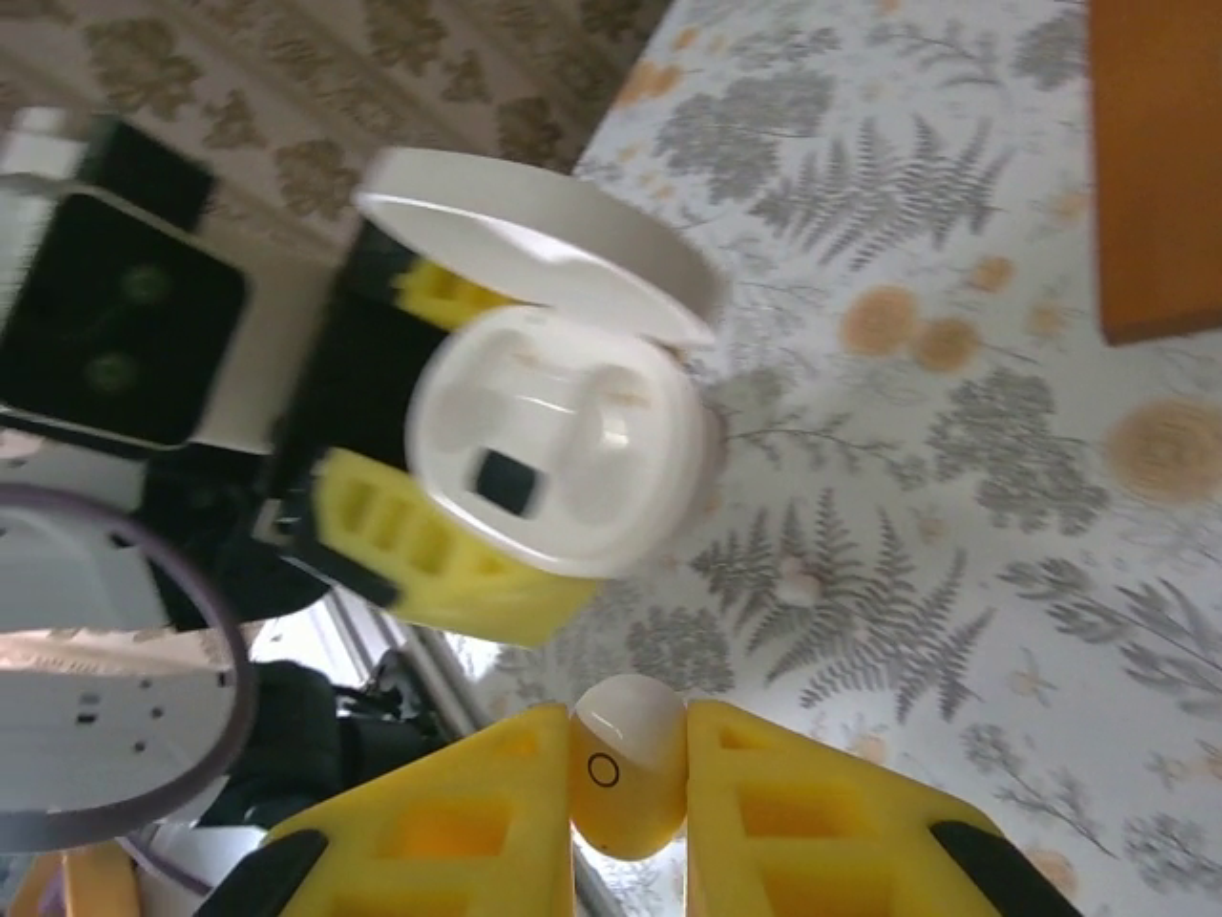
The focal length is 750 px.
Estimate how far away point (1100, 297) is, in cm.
29.9
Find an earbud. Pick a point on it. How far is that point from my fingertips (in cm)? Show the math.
Where the fingertips would meet: at (626, 742), depth ~ 9.3 cm
Earbud: at (627, 765), depth ~ 8.4 cm
Forward = object depth - fingertip depth = 8.4 - 9.3 = -0.9 cm
Right of the fingertips ~ 0.0 cm
Down from the fingertips ~ -0.1 cm
Straight-line distance = sqrt(forward**2 + right**2 + down**2) = sqrt((-0.9)**2 + 0.0**2 + (-0.1)**2) = 0.9 cm
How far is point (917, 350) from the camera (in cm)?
36.6
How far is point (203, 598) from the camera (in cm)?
24.0
